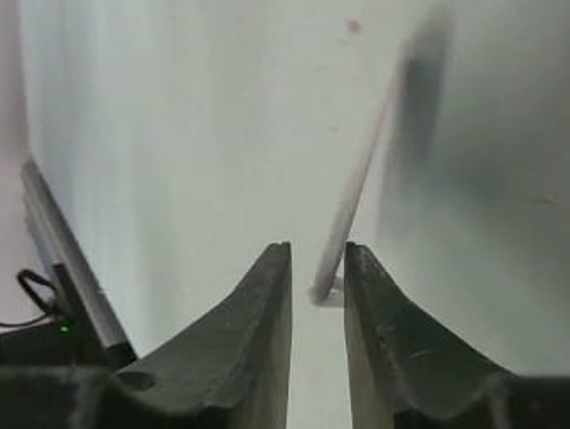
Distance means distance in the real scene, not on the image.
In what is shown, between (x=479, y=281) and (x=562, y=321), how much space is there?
0.074 feet

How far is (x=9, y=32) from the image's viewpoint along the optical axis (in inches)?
27.17

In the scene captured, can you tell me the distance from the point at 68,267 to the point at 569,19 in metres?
0.532

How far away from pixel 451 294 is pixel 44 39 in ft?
1.697

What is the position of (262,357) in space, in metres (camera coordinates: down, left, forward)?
(0.018, 0.003, 0.087)

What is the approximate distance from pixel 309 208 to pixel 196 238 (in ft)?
0.354

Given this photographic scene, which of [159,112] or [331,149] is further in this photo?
[159,112]

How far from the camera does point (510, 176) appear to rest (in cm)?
13.3

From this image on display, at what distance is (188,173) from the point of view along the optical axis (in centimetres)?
30.3

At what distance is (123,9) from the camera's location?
35.5 centimetres

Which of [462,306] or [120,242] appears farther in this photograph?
[120,242]

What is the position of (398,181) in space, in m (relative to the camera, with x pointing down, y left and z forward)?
(-0.008, -0.029, 0.166)

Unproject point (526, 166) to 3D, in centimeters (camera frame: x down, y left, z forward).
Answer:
(-1.0, -4.8, 12.9)

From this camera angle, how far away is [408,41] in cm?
15.4

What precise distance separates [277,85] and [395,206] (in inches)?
2.68

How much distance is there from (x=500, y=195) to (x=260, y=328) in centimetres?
6.7

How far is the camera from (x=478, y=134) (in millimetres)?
139

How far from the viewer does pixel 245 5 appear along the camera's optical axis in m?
0.228

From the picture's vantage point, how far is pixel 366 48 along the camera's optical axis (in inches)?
6.65

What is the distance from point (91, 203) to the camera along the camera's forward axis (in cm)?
49.7

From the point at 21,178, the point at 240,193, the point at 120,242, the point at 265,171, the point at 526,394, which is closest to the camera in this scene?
the point at 526,394

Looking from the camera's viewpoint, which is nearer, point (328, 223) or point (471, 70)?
point (471, 70)

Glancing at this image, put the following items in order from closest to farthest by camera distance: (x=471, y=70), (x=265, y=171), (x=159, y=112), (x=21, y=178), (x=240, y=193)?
(x=471, y=70)
(x=265, y=171)
(x=240, y=193)
(x=159, y=112)
(x=21, y=178)
